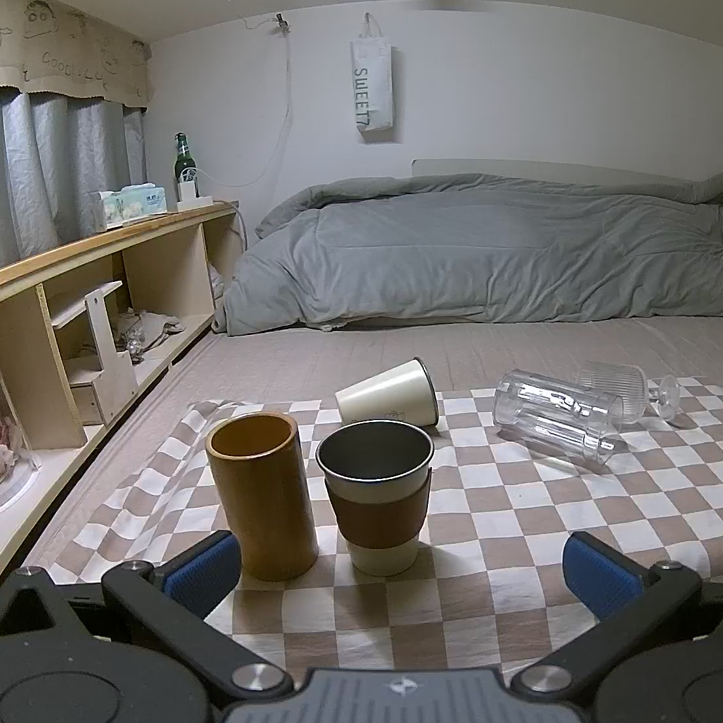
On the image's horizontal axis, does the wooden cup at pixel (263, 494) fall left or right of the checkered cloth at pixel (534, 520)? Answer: Left.
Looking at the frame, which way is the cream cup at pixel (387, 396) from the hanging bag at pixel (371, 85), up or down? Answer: Down.
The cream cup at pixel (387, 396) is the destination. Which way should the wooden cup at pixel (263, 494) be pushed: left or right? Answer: Right.
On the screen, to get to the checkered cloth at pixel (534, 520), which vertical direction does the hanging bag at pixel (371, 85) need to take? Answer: Down.
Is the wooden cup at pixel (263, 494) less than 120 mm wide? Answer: Yes.
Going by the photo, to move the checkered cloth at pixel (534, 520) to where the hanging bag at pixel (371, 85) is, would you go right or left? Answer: Left.
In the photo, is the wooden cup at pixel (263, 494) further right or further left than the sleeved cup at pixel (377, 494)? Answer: Left.
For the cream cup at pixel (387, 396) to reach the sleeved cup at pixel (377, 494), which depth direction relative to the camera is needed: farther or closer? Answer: Closer.
